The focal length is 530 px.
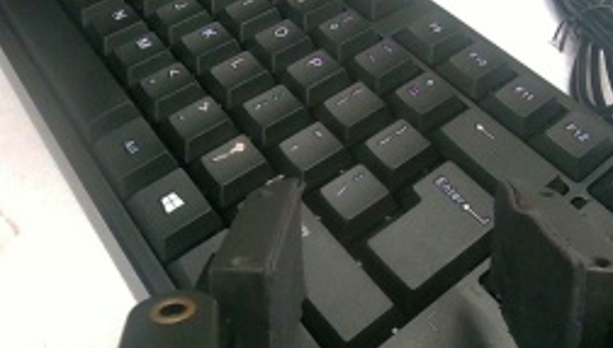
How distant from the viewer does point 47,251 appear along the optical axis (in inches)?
6.08

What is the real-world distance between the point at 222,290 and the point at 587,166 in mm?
109

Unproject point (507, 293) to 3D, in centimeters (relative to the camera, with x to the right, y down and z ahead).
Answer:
(3.7, 2.2, 9.5)

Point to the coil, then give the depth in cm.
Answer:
(604, 35), 17.9 cm

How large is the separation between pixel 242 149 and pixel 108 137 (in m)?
0.039

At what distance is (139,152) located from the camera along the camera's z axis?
0.490ft

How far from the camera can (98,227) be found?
0.518 feet

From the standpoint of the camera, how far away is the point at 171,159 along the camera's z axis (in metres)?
0.148

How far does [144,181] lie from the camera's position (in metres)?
0.145

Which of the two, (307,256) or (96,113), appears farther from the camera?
(96,113)

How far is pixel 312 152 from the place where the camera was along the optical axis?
14.3 cm

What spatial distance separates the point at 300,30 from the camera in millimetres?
173

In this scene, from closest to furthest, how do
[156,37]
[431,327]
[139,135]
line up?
[431,327] < [139,135] < [156,37]

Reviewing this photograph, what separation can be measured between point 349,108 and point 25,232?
0.327 feet

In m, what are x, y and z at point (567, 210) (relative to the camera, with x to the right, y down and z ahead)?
(0.042, 0.006, 0.081)

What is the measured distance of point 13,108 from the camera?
7.49 inches

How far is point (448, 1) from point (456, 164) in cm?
10.3

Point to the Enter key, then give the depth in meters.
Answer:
[439,222], 0.127 meters

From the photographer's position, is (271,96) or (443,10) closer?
(271,96)
